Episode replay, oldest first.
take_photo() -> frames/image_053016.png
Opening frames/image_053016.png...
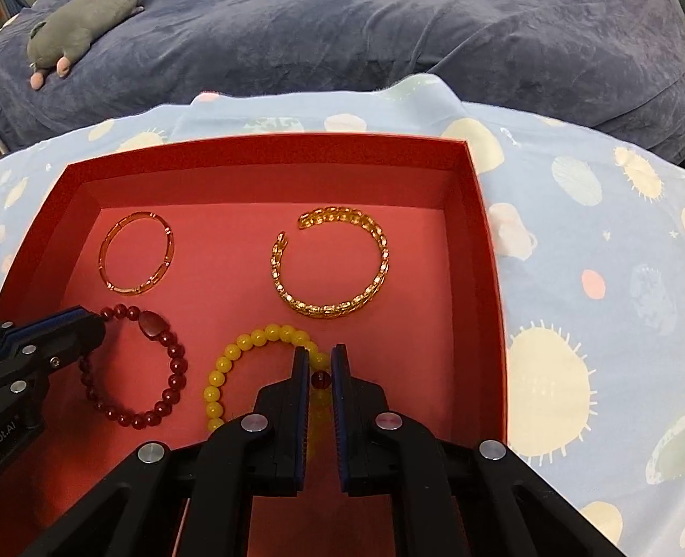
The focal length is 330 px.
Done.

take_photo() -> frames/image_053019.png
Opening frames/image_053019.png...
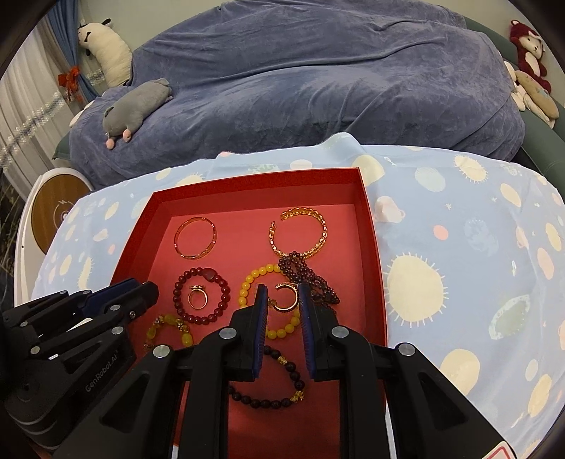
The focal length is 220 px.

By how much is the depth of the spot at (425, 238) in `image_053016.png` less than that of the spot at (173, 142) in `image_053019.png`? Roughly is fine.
21 inches.
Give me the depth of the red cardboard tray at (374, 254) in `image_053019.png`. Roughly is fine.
6 inches.
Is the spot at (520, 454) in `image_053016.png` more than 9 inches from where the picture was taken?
No.
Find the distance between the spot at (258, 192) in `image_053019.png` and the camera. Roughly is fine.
9 inches.
